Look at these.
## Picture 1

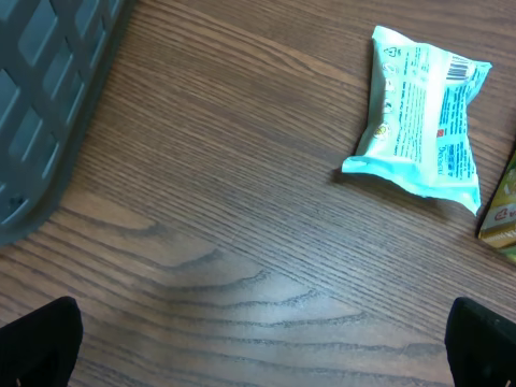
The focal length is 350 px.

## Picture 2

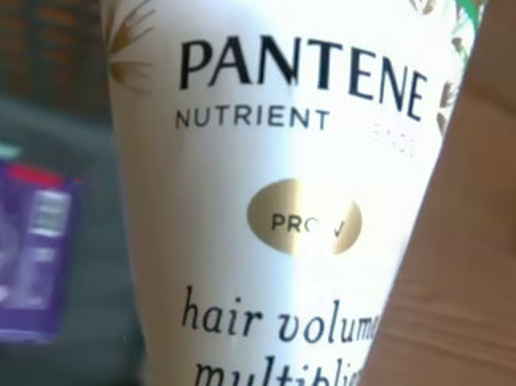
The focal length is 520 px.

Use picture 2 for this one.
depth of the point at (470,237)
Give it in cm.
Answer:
Looks like 59 centimeters.
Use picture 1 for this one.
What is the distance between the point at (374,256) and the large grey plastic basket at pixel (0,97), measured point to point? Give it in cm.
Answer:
About 20 centimeters apart.
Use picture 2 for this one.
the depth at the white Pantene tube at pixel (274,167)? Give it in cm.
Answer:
It's about 6 centimeters away.
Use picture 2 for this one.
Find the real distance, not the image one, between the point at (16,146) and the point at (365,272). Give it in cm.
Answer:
About 43 centimeters apart.
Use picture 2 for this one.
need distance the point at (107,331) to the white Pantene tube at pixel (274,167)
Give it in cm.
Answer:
My estimate is 40 centimeters.
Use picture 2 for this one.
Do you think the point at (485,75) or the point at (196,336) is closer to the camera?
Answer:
That's the point at (196,336).
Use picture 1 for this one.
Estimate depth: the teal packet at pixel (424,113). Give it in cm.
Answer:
The depth is 22 centimeters.
